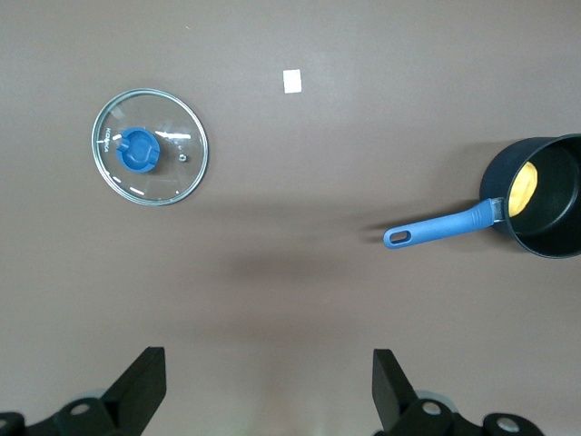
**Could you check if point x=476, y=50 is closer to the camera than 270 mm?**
no

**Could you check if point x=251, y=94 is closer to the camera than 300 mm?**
no

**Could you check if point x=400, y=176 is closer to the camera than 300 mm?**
no

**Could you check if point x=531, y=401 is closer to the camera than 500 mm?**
no

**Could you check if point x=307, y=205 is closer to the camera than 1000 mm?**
yes

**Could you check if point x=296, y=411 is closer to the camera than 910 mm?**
yes

